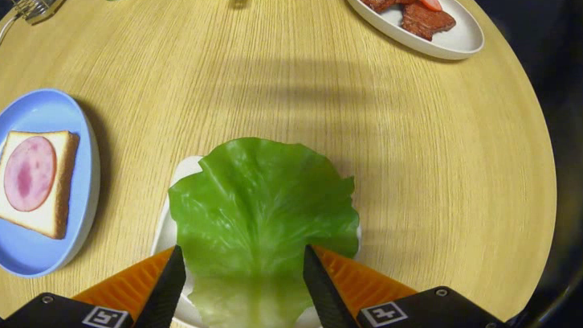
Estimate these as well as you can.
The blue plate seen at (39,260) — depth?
138 millimeters.
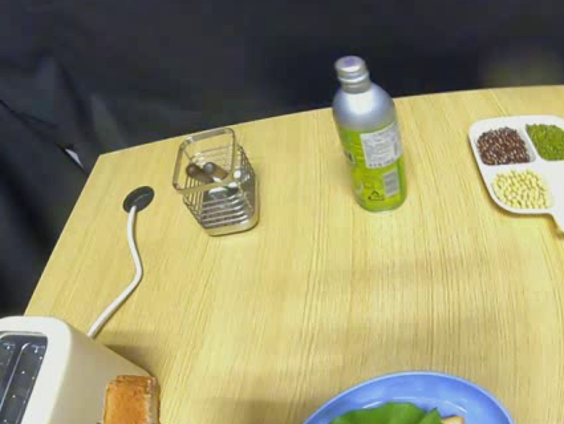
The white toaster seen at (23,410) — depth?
251 millimeters.
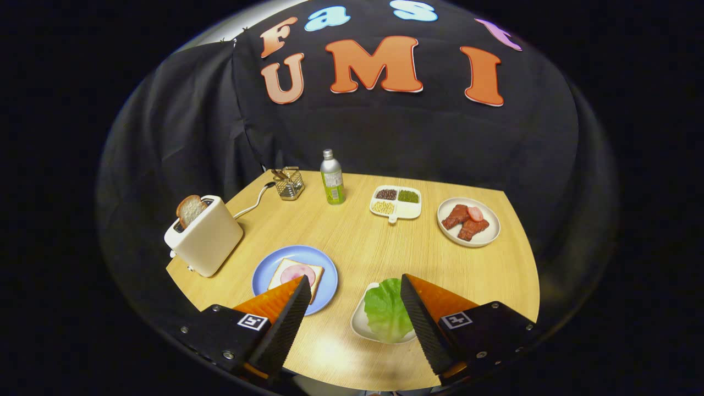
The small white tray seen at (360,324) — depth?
266 millimeters.
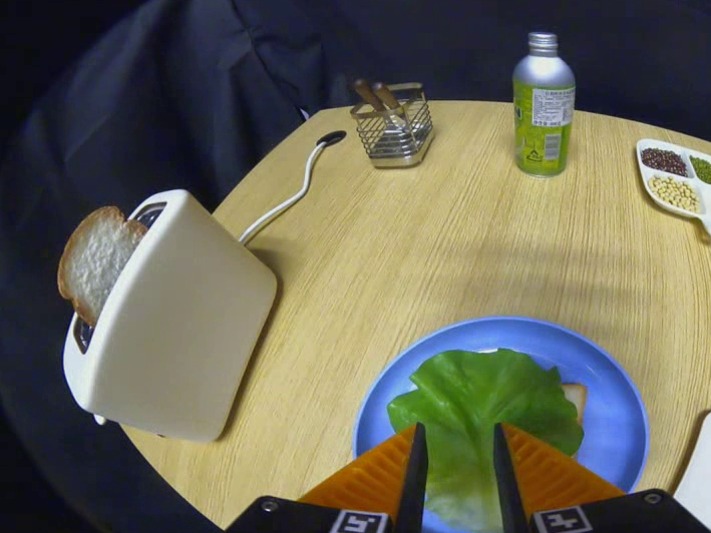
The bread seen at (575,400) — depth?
164 millimeters.
